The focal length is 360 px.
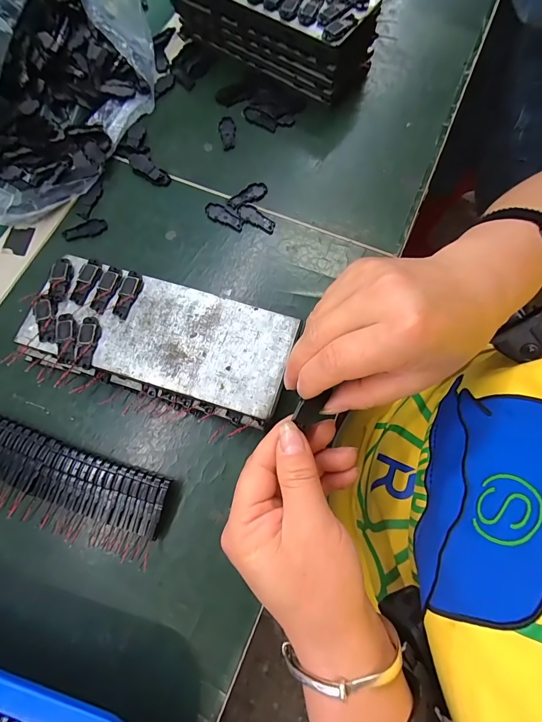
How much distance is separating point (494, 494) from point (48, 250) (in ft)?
1.27

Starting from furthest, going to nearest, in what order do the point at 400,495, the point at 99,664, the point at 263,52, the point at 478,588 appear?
the point at 263,52 > the point at 400,495 > the point at 99,664 > the point at 478,588

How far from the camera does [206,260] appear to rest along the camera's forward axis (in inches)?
12.29

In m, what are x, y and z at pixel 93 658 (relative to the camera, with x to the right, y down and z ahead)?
(-0.112, 0.188, 0.225)

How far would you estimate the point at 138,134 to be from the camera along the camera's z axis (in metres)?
0.35

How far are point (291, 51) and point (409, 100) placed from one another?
0.434ft

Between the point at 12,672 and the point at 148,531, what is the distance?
0.10 m

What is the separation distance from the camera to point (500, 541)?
0.19 metres

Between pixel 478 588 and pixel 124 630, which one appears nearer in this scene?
pixel 478 588

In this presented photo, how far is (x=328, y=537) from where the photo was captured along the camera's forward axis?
17.2cm

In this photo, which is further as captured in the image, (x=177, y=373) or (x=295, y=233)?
(x=295, y=233)

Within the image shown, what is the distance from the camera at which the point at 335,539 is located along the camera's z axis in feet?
0.56

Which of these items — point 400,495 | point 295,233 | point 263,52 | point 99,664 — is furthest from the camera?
point 263,52

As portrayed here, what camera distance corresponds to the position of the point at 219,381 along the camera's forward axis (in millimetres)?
252

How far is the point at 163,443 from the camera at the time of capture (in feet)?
0.87

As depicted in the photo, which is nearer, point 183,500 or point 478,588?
point 478,588

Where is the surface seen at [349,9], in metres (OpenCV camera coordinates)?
(0.070, -0.317, 0.321)

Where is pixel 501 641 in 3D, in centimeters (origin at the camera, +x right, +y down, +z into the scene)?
(10.6, 12.9, 16.3)

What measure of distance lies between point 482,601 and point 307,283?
236mm

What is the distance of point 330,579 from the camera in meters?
0.17

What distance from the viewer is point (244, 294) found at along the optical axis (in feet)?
0.99

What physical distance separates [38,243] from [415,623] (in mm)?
411

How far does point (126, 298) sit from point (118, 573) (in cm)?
19.0
